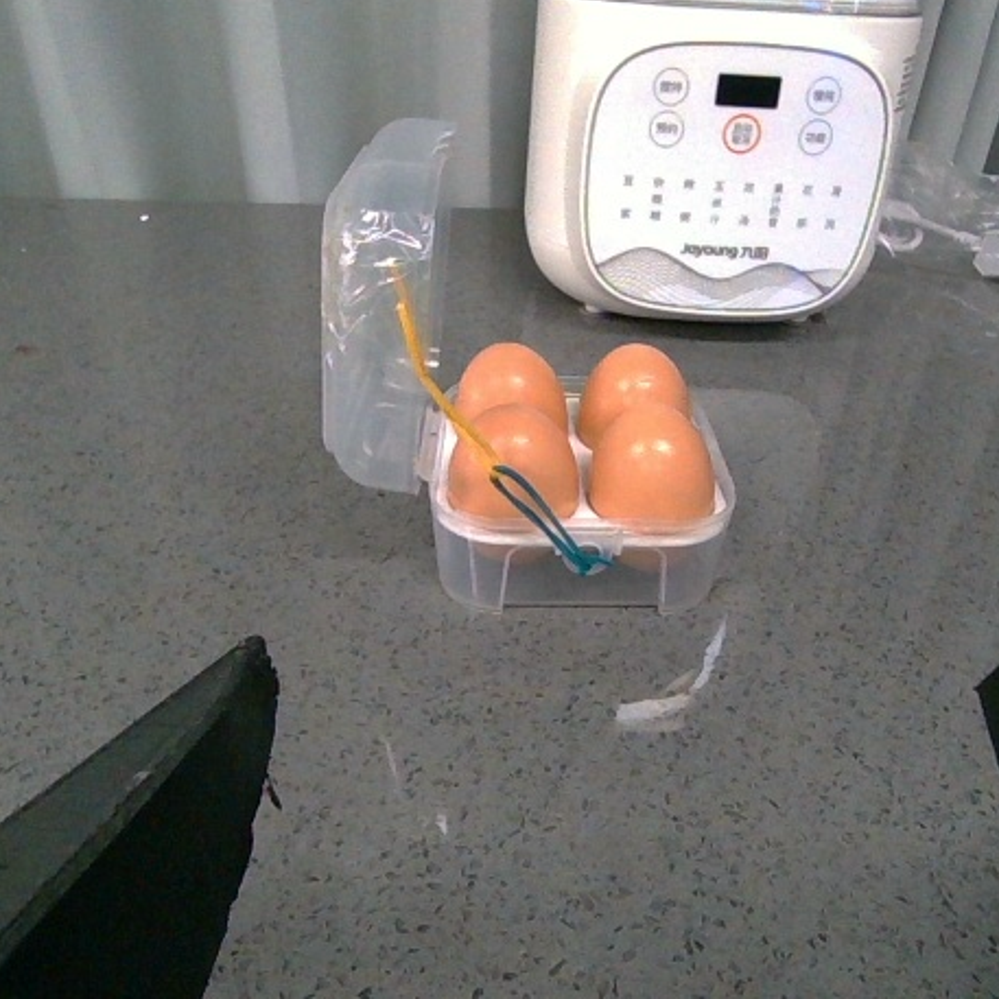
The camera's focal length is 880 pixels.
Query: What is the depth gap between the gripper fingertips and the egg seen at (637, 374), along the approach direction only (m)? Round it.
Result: 0.22 metres
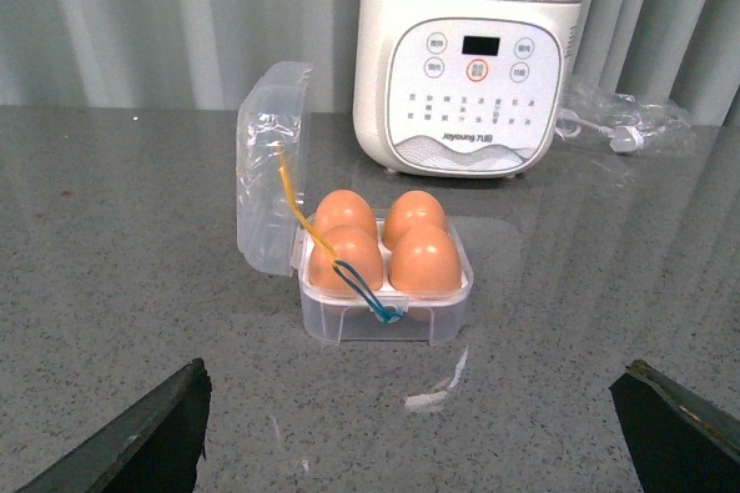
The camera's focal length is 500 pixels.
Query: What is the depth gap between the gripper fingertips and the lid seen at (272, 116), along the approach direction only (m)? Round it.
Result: 0.15 metres
